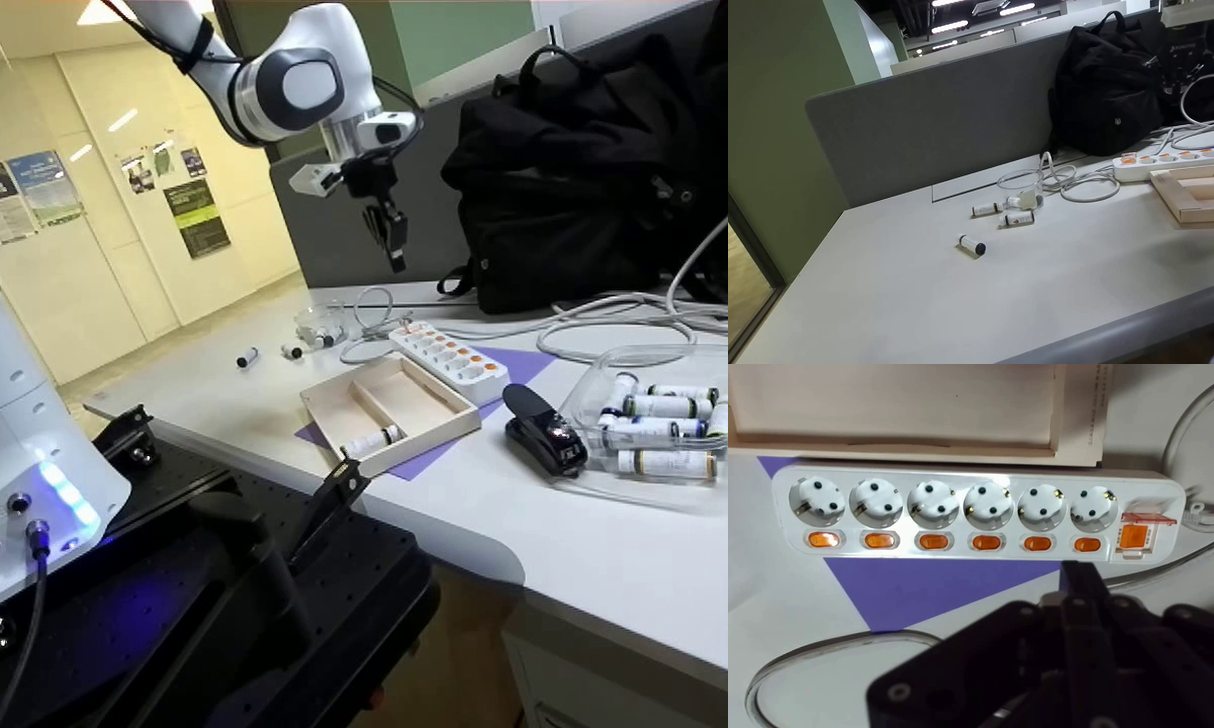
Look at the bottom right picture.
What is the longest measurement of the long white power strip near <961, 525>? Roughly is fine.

Physically, the long white power strip near <961, 525> is about 32 centimetres in length.

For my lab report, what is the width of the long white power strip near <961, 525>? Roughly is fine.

From the image, the width of the long white power strip near <961, 525> is estimated at 7 centimetres.

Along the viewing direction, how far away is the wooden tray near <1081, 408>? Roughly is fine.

The depth of the wooden tray near <1081, 408> is 28 centimetres.

